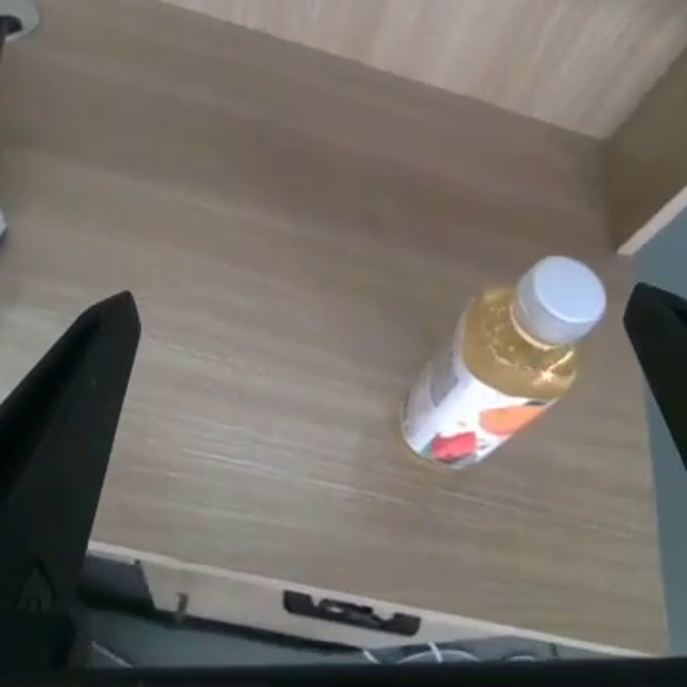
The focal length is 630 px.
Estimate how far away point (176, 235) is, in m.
0.47
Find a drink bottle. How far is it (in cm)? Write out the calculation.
Position in the image: (504, 373)
Opposite edges: (455, 328), (558, 398)
Apparent span = √((558 - 455)² + (398 - 328)²) = 125 px
True span ≈ 6.5 cm
Distance = focal length · true span / apparent span = 630 · 6.5 / 125 = 32.8 cm
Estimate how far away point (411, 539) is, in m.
0.41
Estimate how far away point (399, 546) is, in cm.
40.5
